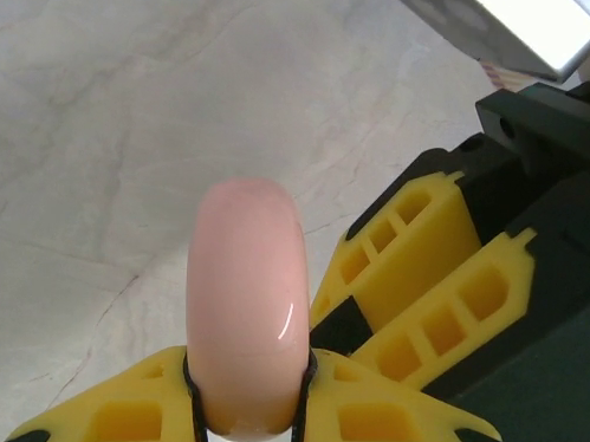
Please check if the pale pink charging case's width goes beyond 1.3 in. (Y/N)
N

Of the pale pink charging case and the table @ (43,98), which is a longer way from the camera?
The table is the farther one.

